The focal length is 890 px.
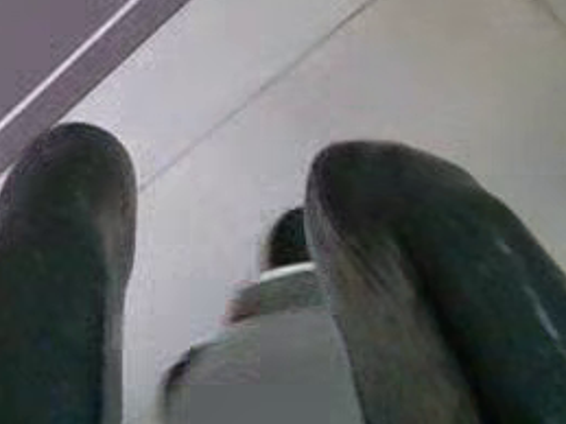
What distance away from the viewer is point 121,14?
652 millimetres

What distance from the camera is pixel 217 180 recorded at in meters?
0.65

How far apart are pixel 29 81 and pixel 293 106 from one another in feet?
0.67

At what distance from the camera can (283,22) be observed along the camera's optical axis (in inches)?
25.51

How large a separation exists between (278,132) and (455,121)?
0.12 m

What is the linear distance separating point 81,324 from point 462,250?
3.0cm

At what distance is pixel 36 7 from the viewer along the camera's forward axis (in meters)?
0.66

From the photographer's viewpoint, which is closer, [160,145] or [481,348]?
[481,348]

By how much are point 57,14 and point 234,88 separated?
5.88 inches

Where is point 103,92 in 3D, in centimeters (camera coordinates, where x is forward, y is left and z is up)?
(65.7, 13.6, 9.1)

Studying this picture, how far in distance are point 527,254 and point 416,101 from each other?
584 millimetres

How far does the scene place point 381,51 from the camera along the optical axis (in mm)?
646

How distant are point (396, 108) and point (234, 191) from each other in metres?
0.13

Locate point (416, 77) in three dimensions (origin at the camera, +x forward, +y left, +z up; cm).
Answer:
(64.6, -9.2, 9.7)

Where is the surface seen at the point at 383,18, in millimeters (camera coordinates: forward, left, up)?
(645, -70, 140)

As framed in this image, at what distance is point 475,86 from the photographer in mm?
644

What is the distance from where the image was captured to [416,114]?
0.65 m

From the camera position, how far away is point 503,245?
72mm

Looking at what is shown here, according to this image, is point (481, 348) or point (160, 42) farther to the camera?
point (160, 42)

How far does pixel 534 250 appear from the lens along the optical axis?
73 millimetres
